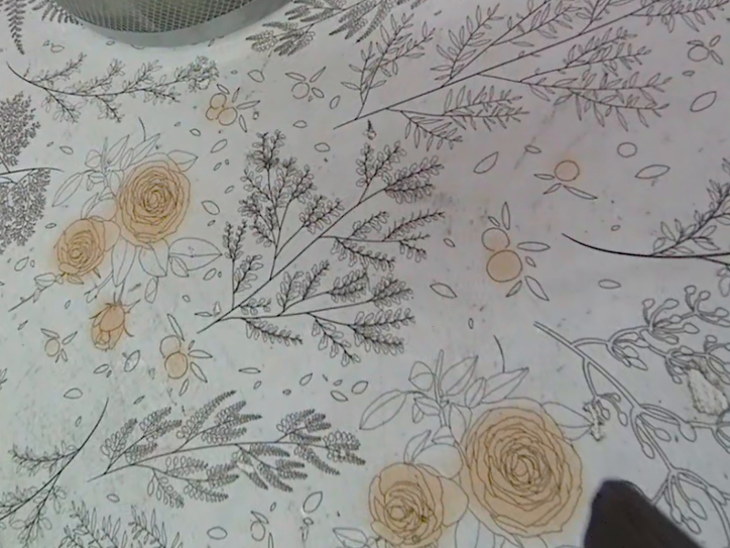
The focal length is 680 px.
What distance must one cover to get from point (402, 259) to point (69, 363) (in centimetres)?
15.7

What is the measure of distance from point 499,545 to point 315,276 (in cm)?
11.0

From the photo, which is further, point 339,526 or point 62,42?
point 62,42

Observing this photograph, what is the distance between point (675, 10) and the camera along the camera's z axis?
0.282 m

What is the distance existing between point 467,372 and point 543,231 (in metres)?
0.058

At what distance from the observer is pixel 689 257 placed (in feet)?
0.868

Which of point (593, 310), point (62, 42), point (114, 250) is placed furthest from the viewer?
point (62, 42)

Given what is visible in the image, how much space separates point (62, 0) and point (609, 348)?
0.274 m

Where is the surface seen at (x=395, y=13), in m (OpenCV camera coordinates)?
(0.013, -0.112, 0.305)

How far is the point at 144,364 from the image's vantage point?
29.5 cm

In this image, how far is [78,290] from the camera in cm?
30.8

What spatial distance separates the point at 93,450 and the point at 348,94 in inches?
7.19

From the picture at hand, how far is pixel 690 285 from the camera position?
263 mm

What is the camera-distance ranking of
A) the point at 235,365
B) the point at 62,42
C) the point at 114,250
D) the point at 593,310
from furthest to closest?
1. the point at 62,42
2. the point at 114,250
3. the point at 235,365
4. the point at 593,310

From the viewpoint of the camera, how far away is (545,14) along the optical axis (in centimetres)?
29.1

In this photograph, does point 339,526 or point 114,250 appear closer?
point 339,526

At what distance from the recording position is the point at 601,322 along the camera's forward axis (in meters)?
0.266

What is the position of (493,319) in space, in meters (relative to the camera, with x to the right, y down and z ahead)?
(0.046, 0.014, 0.272)

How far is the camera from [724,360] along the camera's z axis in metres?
0.257

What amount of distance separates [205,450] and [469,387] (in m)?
0.107

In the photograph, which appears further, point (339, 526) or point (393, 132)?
point (393, 132)

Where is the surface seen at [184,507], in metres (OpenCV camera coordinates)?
(-0.074, 0.085, 0.280)

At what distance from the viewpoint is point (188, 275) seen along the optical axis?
0.982 ft
